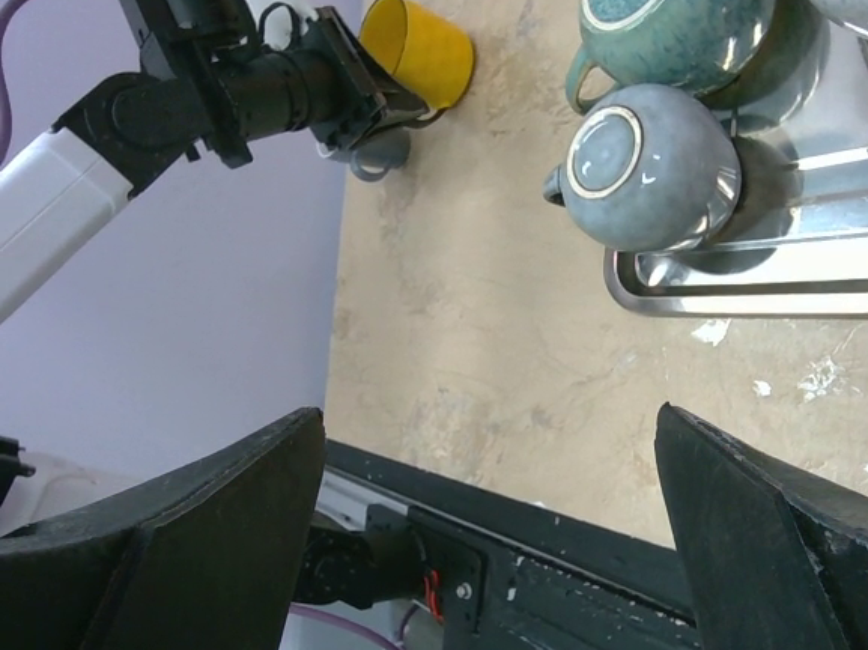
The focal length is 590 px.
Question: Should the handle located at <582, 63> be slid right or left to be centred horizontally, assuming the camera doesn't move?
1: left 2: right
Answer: 1

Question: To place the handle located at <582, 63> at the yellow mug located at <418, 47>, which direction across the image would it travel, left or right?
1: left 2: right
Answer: 1

